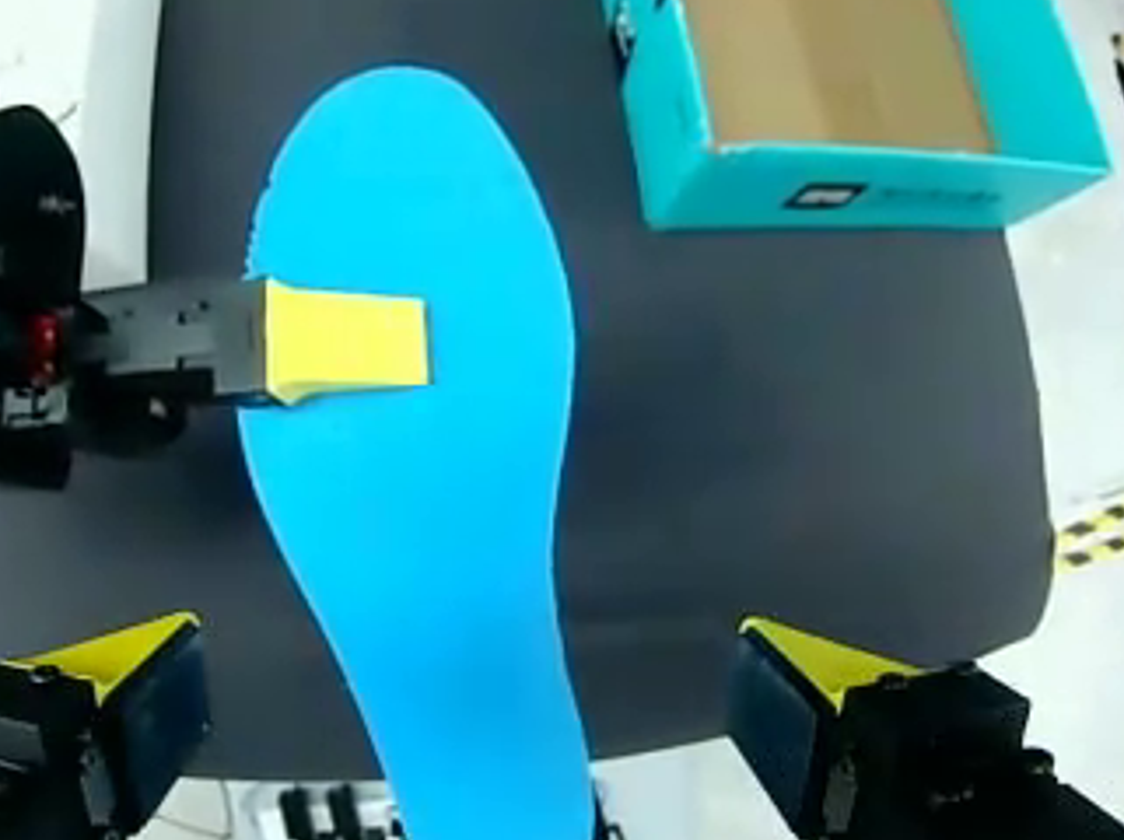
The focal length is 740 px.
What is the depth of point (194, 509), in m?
0.534
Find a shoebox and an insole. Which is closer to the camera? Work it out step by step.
Shoebox: at (842, 33), depth ≈ 59.9 cm
Insole: at (421, 491), depth ≈ 18.1 cm
Compare the depths: 18.1 < 59.9
Answer: insole
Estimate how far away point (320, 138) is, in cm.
19.7
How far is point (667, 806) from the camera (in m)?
1.098
